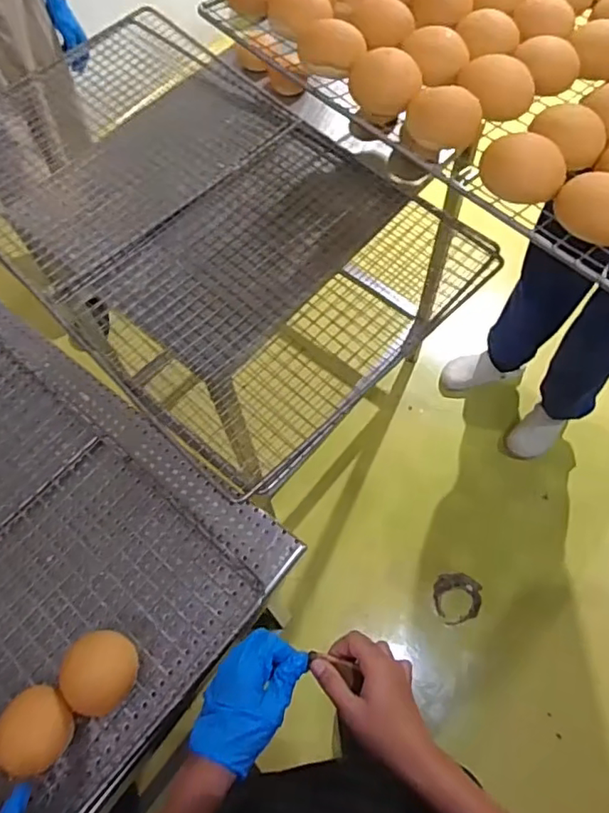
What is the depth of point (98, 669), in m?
0.56
